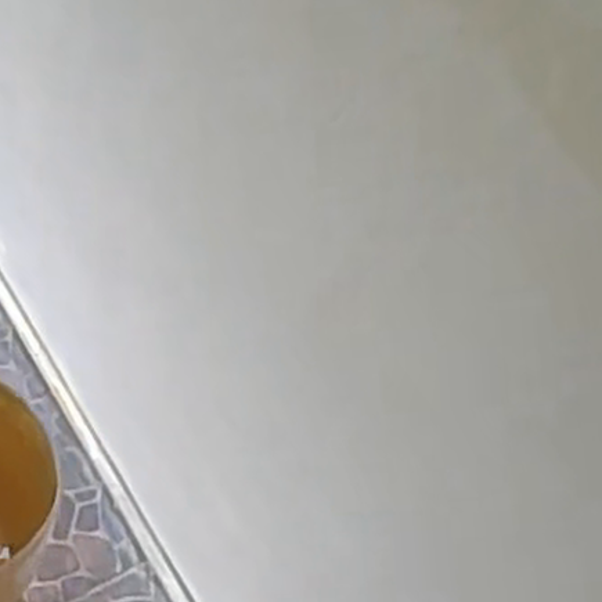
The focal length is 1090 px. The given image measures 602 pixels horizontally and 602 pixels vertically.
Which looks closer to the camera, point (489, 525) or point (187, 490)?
point (489, 525)

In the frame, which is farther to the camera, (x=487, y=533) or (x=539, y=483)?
(x=487, y=533)

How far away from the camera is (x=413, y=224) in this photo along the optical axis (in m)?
0.68

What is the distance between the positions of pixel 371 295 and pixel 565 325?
0.18 m

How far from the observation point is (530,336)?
2.019 feet

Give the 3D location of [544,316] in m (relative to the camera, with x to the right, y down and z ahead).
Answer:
(0.129, 0.008, 0.599)

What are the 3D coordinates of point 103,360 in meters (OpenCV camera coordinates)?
(-0.290, 0.087, 1.575)

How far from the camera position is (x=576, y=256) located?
0.56 m

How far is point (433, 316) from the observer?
0.69m

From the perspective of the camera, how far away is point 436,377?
0.71m

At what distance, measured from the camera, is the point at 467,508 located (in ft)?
2.40

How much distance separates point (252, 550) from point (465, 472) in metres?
0.62

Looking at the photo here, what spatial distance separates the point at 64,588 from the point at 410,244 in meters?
0.98

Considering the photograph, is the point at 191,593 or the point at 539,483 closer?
the point at 539,483

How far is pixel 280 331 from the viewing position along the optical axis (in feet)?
3.06

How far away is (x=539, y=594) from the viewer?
68.9 centimetres

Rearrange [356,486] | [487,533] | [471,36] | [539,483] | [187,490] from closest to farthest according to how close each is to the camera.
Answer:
[471,36] < [539,483] < [487,533] < [356,486] < [187,490]

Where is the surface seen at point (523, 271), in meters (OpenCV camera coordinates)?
(0.119, -0.016, 0.603)

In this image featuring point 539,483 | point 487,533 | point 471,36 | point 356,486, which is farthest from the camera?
point 356,486

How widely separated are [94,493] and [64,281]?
320mm

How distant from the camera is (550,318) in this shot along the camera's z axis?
595 millimetres

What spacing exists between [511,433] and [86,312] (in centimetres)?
103.9

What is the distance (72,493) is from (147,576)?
6.42 inches
